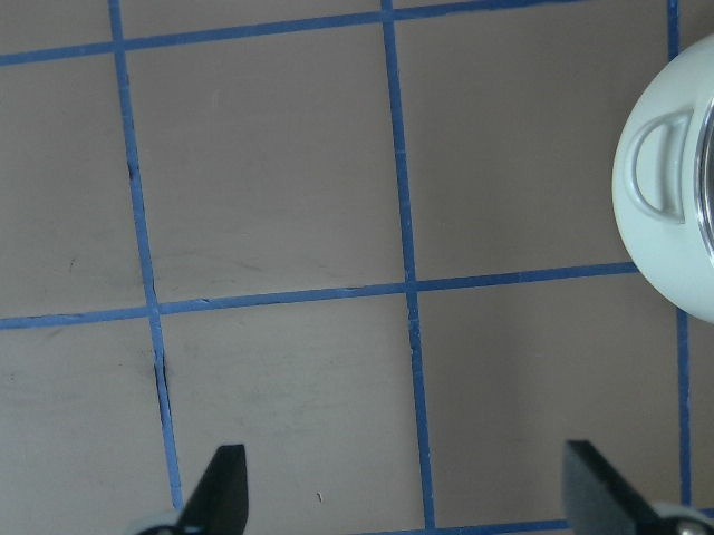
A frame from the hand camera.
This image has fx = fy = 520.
**What forward distance along the gripper's pointing direction separates the fingertips from the pot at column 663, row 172?**
About 19.5cm.

**how far should the hand go to the side and up or down to be in front of the pot**
Right: 19.0cm, up: 10.3cm.

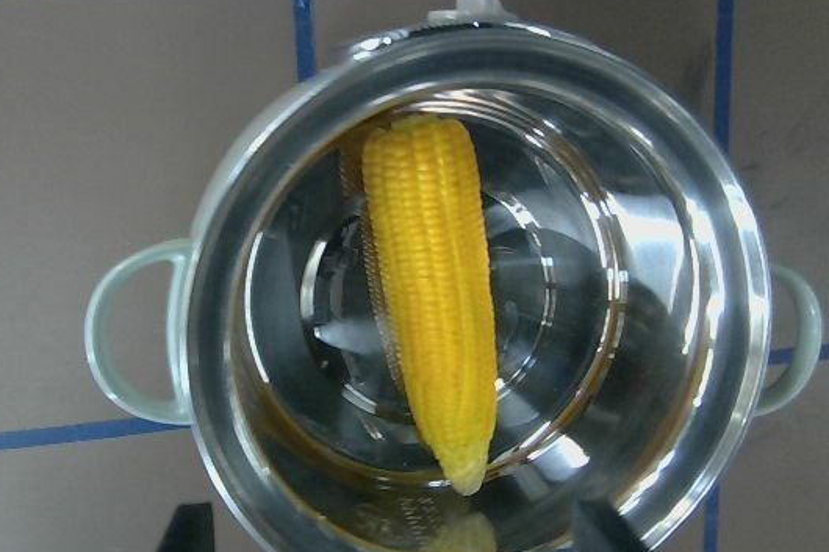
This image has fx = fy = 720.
**What forward distance along the gripper's pointing direction separates the fingertips from the corn at column 419, row 166?**
About 15.7cm.

**how far should the hand go to the side and up or down to be in front of the pot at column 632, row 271**
Right: 13.2cm, up: 3.7cm.

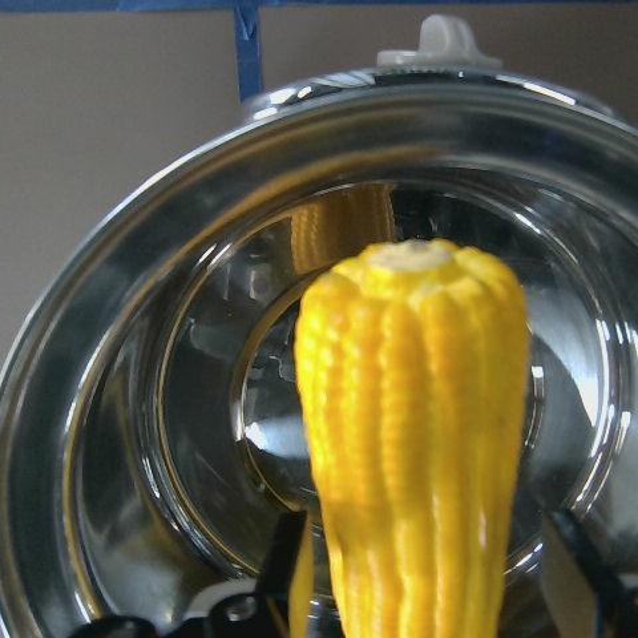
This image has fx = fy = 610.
**What forward distance along the gripper's pointing direction separates the fingertips from the pot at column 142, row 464?**
About 6.1cm.

**how far should the hand go to the side and up or down to be in front of the corn at column 412, row 331**
Left: 0.4cm, up: 5.7cm.

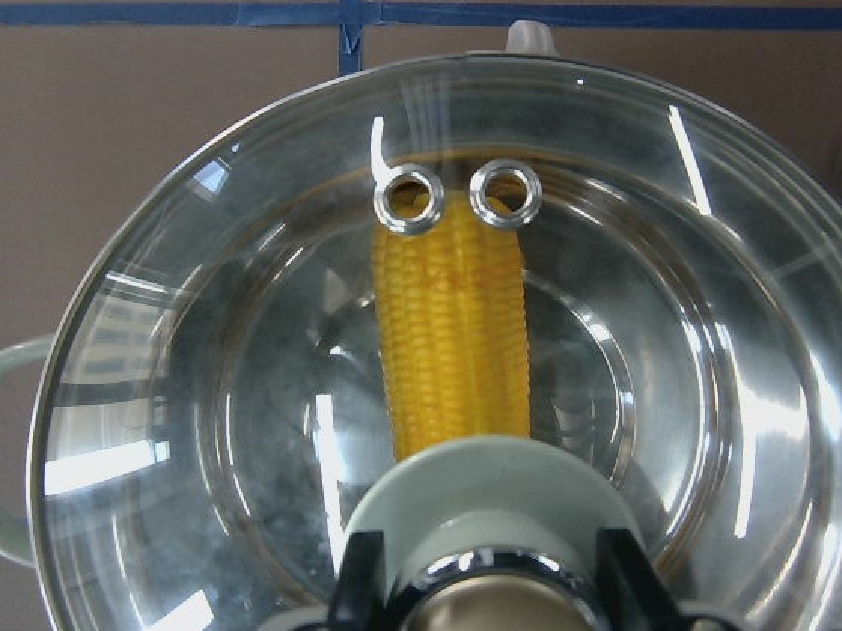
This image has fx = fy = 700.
**What forward distance along the gripper's pointing direction separates the fingertips from the lid?**
About 9.9cm.

**how far should the hand go to the side and up or down to be in front of the corn**
Left: 0.8cm, up: 6.0cm.

